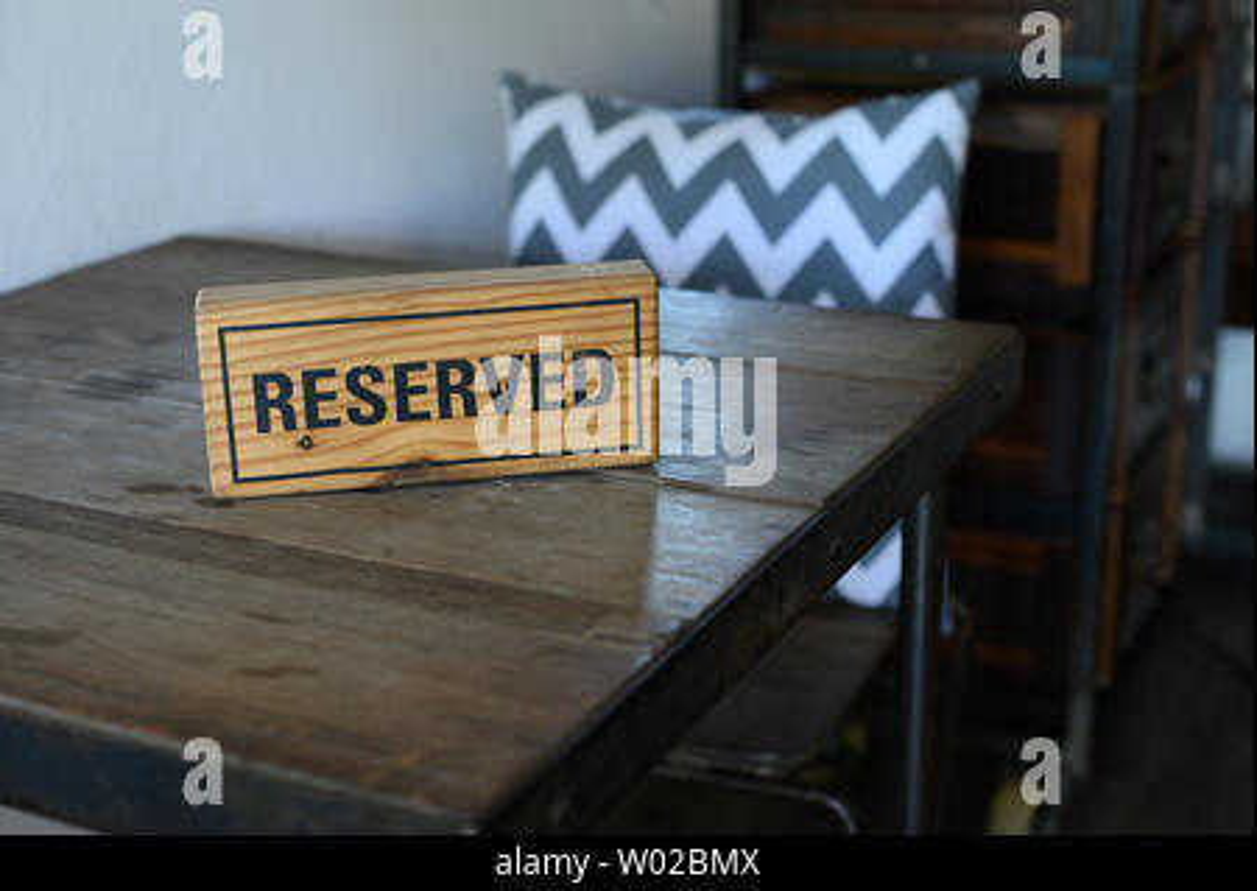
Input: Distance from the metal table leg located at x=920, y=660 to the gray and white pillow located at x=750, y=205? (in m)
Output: 0.55 meters
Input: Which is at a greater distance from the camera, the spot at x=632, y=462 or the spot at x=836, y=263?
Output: the spot at x=836, y=263
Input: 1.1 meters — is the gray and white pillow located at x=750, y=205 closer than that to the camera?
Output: no
